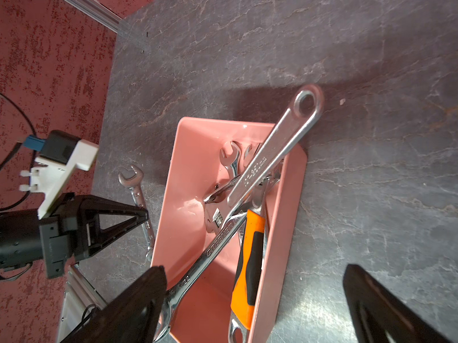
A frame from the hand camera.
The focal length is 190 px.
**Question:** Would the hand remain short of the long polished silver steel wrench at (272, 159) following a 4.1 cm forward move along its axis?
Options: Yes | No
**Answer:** Yes

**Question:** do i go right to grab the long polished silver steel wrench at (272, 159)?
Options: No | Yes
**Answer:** Yes

